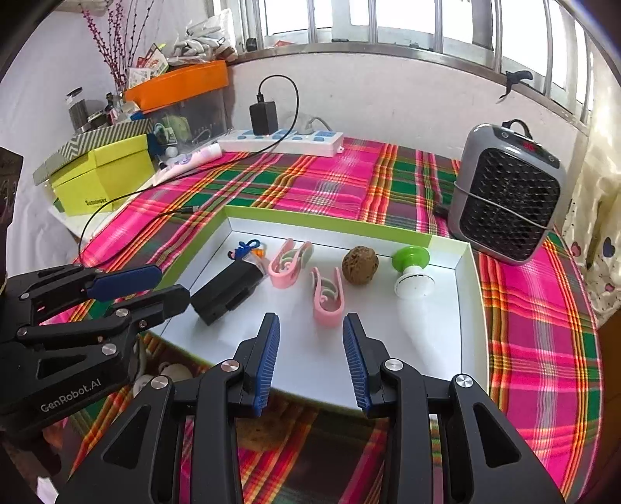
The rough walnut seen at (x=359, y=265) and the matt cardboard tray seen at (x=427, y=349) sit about 3.2 inches from each other.
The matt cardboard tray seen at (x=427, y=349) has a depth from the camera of 6.0 inches.
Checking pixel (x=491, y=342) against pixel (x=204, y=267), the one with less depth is pixel (x=491, y=342).
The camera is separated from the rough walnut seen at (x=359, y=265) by 7.0 inches.
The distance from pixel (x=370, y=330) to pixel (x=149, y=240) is 11.0 inches.
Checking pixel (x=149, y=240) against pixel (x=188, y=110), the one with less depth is pixel (x=149, y=240).
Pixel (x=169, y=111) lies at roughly 15.8 inches from the camera.
